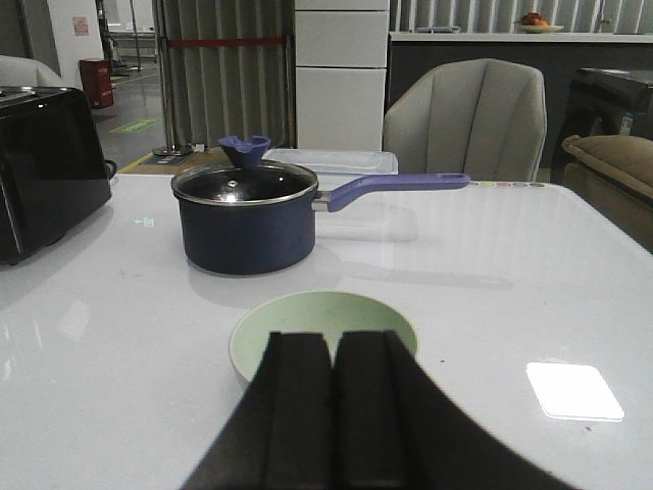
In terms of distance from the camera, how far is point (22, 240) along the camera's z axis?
0.579 meters

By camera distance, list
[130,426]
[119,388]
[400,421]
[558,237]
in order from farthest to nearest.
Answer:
[558,237] → [119,388] → [130,426] → [400,421]

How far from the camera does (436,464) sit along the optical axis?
70 millimetres

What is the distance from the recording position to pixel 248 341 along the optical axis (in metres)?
0.383

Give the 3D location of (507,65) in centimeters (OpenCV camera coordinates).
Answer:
(54.6, -49.5, 150.0)

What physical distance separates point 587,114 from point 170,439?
214.0 centimetres

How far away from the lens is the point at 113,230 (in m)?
0.694

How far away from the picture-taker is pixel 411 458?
7.6 cm

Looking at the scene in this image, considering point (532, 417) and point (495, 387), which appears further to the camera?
point (495, 387)

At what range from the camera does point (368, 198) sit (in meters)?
0.818

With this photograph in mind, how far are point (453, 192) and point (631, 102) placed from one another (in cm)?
126.1

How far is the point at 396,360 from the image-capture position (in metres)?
0.100

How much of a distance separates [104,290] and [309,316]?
25.1cm

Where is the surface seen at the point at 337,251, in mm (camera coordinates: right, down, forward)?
(18, 23, 635)

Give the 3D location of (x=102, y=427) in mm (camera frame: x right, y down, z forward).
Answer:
(-156, 137, 359)

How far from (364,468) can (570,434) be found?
1.121 feet

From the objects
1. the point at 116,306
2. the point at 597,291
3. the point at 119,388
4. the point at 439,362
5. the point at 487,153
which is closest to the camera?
the point at 119,388

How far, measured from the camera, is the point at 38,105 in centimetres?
60.7

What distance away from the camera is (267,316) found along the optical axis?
0.408 meters

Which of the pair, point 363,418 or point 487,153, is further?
point 487,153

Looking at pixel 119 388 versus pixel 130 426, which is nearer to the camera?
pixel 130 426

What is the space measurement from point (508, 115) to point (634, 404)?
123.3cm

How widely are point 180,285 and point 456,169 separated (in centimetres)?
126.2
